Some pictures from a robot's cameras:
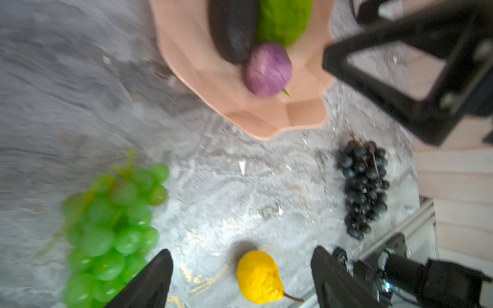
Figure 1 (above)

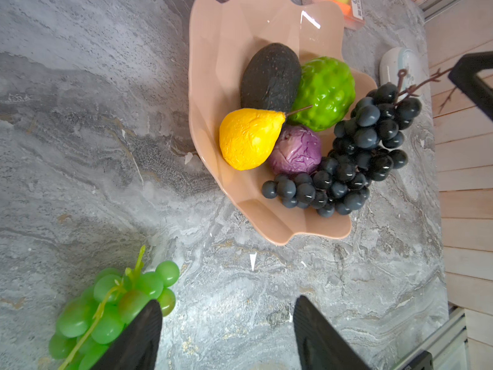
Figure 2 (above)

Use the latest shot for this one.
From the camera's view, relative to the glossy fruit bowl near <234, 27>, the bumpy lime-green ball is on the right.
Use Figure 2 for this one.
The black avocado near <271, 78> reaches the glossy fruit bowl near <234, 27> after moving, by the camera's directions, 0.035 metres left, 0.049 metres up and 0.004 metres forward.
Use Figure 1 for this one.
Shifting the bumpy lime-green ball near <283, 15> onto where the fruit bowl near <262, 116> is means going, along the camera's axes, 0.020 metres left, 0.099 metres down and 0.022 metres forward.
